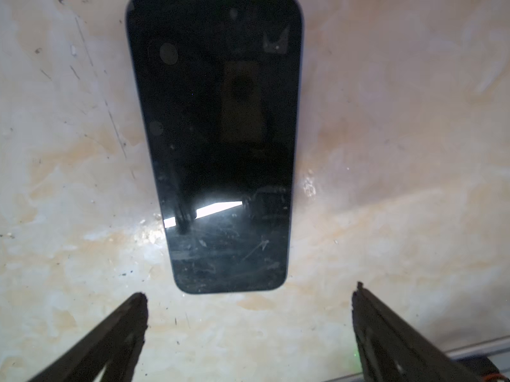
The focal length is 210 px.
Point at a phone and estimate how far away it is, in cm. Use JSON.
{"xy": [217, 53], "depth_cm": 8.9}
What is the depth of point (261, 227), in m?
0.121
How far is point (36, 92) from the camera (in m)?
0.099
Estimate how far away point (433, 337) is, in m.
0.174
